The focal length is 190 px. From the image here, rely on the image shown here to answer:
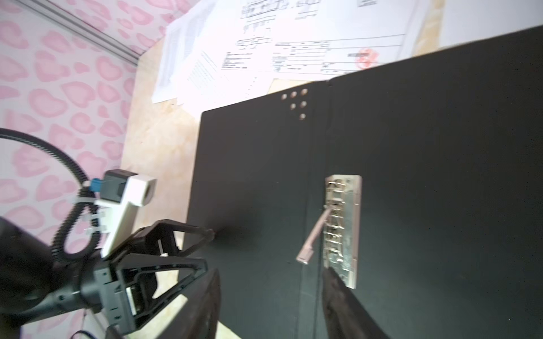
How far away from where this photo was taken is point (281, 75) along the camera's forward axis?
26.6 centimetres

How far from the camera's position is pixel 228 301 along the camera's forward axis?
26.3 centimetres

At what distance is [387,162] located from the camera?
0.577 feet

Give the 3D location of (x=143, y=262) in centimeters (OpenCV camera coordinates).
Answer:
(-12.9, 8.9, 19.4)

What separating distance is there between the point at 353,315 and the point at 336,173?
150 mm

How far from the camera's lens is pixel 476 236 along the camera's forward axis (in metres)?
0.14

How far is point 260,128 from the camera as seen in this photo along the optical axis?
27.2 centimetres

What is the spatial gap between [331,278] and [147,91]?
2.157 feet

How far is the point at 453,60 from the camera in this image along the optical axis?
15.9cm

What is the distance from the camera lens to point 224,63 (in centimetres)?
34.5

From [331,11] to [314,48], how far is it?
0.04 meters

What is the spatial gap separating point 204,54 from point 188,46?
0.08m

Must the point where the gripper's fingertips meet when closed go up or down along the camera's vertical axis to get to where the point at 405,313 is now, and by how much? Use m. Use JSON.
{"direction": "down", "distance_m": 0.058}

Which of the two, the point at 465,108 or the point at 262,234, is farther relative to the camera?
the point at 262,234

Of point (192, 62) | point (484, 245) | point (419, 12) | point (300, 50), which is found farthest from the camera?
point (192, 62)

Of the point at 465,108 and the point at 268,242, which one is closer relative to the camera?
the point at 465,108

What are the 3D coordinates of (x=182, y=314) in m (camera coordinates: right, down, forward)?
(-0.030, 0.047, 0.065)

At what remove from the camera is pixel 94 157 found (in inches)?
23.96

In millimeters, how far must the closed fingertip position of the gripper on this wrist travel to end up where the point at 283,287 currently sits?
146

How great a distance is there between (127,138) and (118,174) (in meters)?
0.47

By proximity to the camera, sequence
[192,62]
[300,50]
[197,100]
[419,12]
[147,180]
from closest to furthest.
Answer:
[419,12]
[147,180]
[300,50]
[197,100]
[192,62]

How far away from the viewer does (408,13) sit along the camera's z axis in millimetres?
184

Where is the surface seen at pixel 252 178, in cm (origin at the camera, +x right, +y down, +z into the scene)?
(-2.4, 1.2, 26.7)

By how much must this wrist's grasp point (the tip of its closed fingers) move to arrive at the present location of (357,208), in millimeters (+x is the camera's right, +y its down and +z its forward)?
(86, -16, 90)

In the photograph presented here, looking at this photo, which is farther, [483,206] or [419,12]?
[419,12]

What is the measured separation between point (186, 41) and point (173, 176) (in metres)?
0.30

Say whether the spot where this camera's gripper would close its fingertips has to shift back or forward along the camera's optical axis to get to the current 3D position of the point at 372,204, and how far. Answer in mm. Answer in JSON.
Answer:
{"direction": "forward", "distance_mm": 84}
